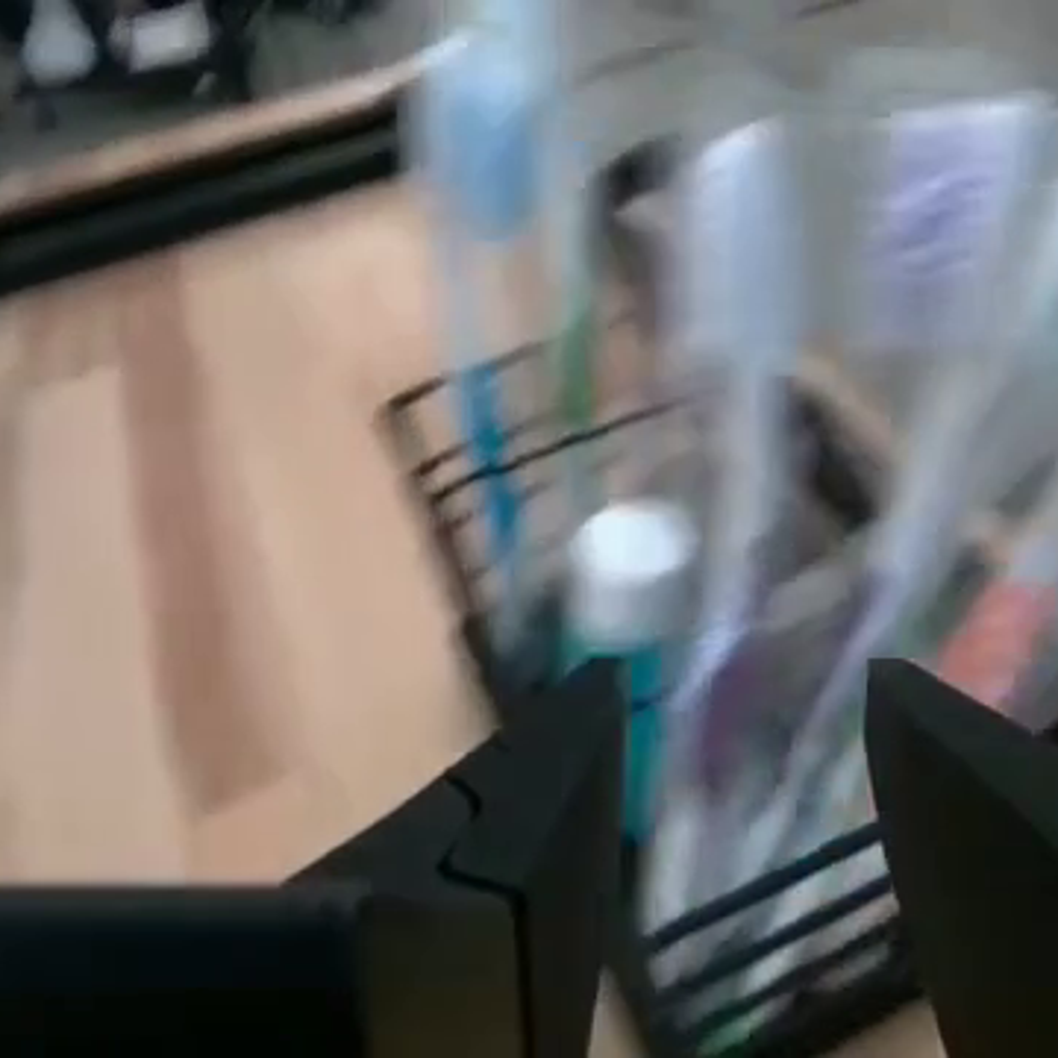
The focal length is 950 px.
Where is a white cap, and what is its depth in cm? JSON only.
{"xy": [633, 545], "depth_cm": 19.4}
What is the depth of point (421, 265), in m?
0.486
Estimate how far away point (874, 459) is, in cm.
33.7
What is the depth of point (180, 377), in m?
0.437
